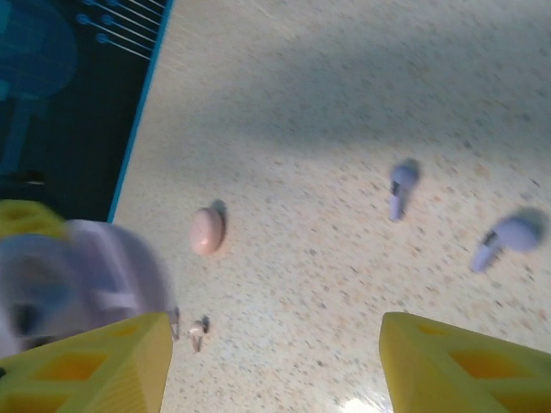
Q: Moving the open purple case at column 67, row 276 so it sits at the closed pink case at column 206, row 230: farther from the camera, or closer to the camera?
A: farther
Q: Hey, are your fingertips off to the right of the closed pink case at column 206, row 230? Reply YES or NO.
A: YES.
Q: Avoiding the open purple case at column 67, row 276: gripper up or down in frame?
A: down
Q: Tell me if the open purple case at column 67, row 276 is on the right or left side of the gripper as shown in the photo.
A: left
